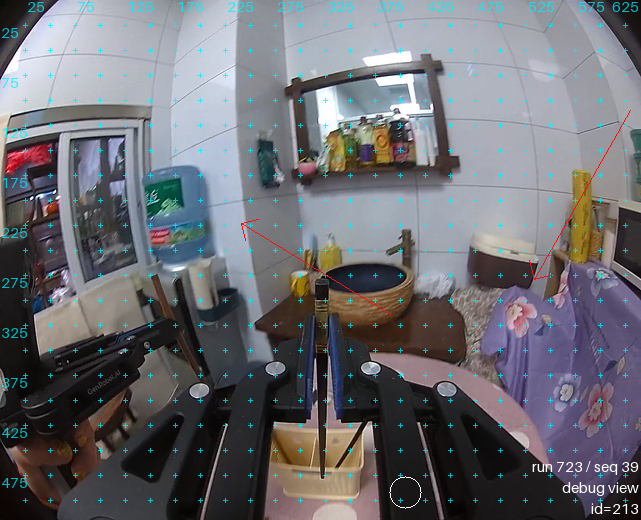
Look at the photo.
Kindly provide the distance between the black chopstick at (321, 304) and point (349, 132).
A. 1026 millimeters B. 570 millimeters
A.
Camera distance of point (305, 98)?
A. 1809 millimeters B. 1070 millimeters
B.
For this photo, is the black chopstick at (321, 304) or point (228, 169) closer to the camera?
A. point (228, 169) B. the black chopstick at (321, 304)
B.
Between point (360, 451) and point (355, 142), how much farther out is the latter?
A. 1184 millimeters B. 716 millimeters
B.
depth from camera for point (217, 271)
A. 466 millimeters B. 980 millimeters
B.
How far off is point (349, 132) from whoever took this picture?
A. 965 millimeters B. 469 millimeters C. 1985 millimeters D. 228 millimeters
A.
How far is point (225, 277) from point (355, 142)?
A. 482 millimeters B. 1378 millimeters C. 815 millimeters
C.
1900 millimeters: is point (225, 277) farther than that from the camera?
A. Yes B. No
B.
